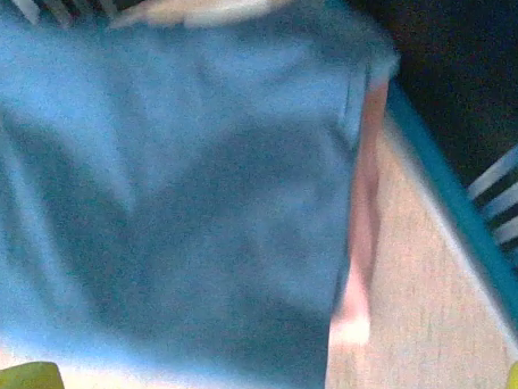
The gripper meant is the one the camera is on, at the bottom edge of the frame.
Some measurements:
required lateral move for the blue t-shirt at (163, 193)	Left.
gripper advance to level with the blue t-shirt at (163, 193)	182 millimeters.
